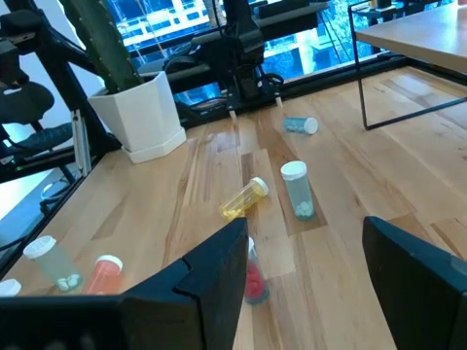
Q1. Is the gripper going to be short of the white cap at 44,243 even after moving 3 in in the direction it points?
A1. Yep.

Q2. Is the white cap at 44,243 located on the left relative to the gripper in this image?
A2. Yep.

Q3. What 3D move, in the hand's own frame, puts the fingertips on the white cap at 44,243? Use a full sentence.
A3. The TCP reaches the white cap at 44,243 after a tool-frame translation of 25.4 cm left, 12.2 cm down and 17.8 cm forward.

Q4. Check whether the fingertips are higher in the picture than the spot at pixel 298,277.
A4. Yep.

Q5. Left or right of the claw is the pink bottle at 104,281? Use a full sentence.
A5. Compared with the jaws, the pink bottle at 104,281 is off to the left.

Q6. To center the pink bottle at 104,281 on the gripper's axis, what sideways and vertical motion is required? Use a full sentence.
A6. Aligning the claw with the pink bottle at 104,281 in the end effector's frame takes 19.2 cm left and 15.8 cm down.

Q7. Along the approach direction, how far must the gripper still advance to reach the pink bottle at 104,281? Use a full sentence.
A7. To be level with the pink bottle at 104,281, the gripper must still advance 16.5 cm.

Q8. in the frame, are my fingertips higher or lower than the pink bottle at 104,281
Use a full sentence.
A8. The fingertips are higher in the frame.

